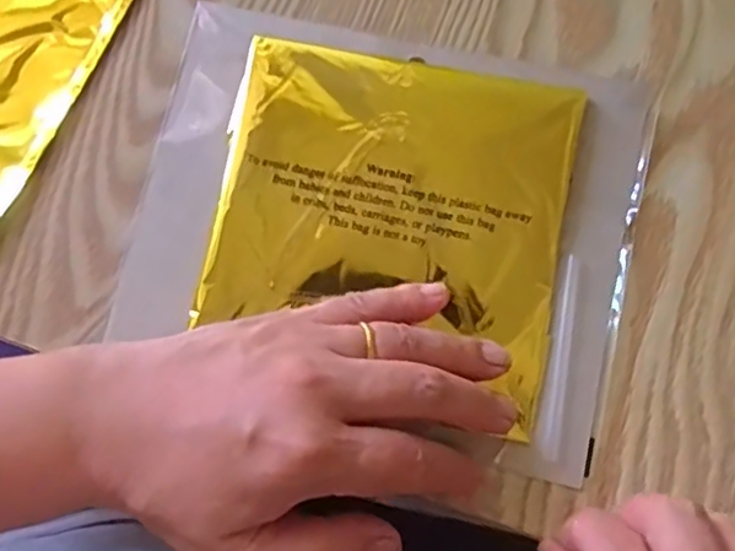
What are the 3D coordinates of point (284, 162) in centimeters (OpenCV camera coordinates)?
(-3.4, -4.6, 29.5)

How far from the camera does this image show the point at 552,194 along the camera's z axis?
29.3 centimetres

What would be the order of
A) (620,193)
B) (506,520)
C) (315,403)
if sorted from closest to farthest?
(315,403) → (506,520) → (620,193)

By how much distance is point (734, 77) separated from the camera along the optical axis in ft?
1.037

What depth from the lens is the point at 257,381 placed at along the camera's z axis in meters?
0.232

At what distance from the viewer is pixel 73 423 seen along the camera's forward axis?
8.93 inches

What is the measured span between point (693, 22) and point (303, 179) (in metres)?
0.184

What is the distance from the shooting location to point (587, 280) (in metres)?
0.291

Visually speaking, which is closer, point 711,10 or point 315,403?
point 315,403

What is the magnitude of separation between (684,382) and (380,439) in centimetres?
13.1

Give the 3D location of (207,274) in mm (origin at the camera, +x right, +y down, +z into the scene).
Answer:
(-64, 0, 289)

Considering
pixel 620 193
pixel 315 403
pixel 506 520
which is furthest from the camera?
pixel 620 193

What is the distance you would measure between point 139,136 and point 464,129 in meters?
0.136

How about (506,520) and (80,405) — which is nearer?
(80,405)

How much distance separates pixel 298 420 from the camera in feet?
0.729

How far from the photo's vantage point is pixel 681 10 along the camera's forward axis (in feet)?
1.061

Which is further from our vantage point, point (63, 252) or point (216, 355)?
point (63, 252)

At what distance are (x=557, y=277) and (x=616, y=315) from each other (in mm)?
28

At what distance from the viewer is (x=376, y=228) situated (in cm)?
29.1

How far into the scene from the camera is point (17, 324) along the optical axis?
286 millimetres

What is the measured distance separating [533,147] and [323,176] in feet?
0.280

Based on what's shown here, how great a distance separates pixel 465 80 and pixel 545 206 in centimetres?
6.4

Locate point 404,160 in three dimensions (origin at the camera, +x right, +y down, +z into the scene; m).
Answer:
(0.015, -0.046, 0.295)
